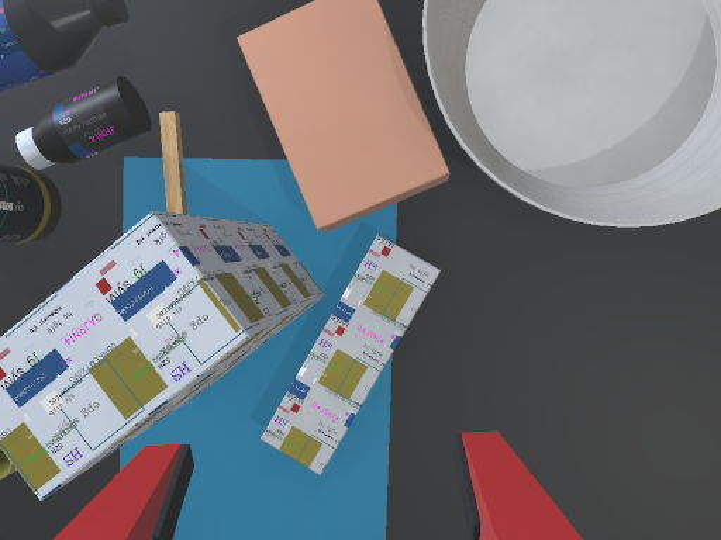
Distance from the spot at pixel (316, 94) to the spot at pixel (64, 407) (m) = 0.246
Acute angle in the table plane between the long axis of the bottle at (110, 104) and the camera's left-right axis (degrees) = 22
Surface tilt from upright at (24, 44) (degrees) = 50
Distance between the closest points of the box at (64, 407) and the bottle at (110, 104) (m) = 0.108
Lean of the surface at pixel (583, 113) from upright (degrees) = 90
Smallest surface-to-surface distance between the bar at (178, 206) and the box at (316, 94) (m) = 0.071
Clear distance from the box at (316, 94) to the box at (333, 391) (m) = 0.017
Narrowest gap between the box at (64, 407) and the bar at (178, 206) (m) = 0.038
